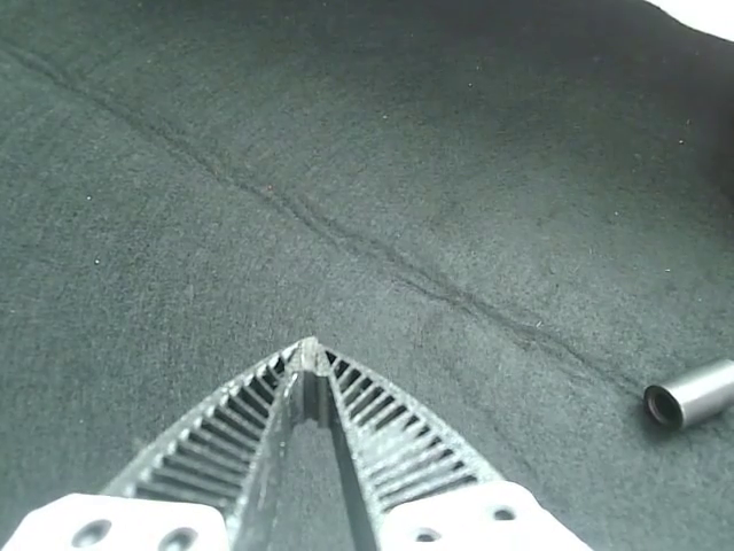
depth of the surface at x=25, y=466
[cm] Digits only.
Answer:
19.9
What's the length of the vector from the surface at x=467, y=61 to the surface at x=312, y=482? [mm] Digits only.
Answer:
338
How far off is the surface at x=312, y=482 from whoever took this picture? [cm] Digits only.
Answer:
19.5
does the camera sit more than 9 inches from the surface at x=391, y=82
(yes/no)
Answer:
yes
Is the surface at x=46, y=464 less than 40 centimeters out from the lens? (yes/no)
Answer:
yes
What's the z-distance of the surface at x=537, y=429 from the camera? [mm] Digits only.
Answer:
201
